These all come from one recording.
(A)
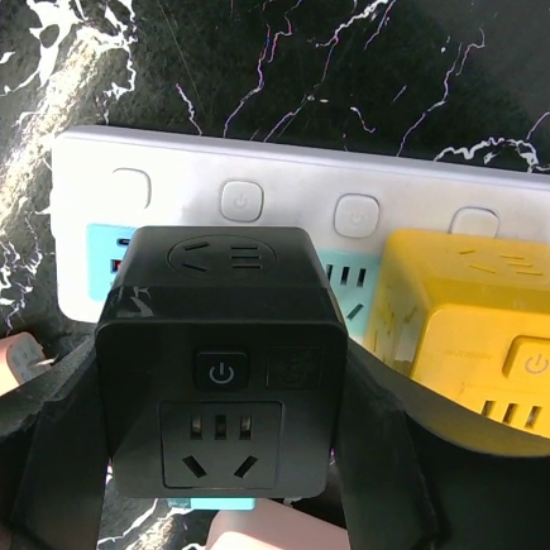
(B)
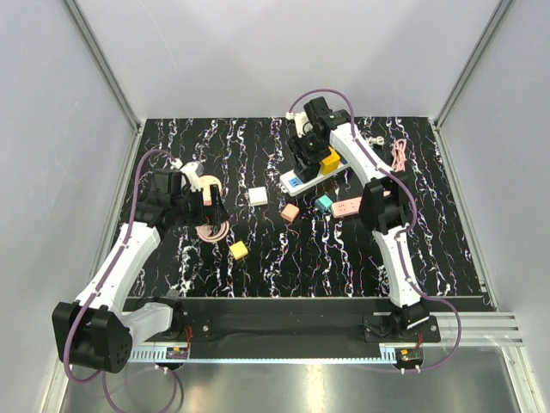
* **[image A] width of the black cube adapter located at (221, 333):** 57 mm.
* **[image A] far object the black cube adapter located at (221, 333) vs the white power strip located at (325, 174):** The white power strip.
